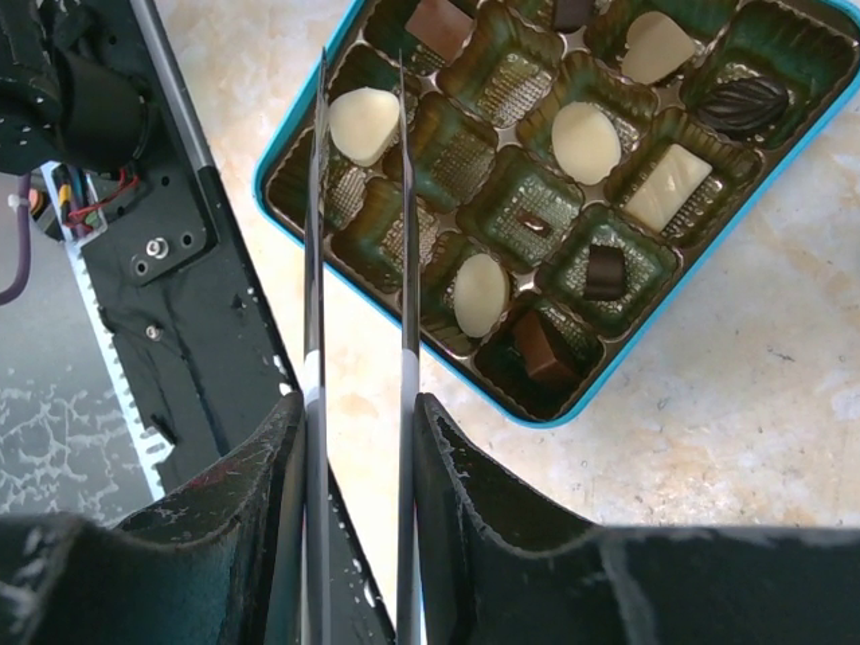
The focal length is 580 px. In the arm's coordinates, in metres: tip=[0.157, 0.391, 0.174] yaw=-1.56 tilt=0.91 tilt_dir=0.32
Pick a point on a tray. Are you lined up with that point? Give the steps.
Tray: pixel (485, 101)
Where the gripper would land if it went straight down: (457, 372)
Offset right in the image: about 0.004 m
Offset up in the image: about 0.123 m
Image right, in the arm's axes = (cos(yaw), sin(yaw)) = (cos(-1.56), sin(-1.56)) = (0.011, -1.000)
Image up, in the arm's axes = (-sin(yaw), cos(yaw)) = (1.000, 0.011)
Move = offset right * image right + offset up * image up = 0.004 * (0.011, -1.000) + 0.123 * (1.000, 0.011) = (0.123, -0.003) m
New position = tip + move = (0.157, 0.391) + (0.123, -0.003) = (0.280, 0.388) m
Length of the move = sqrt(0.123^2 + (-0.003)^2) = 0.123 m
Lined up (within 0.02 m)? 0.123 >= 0.02, so no
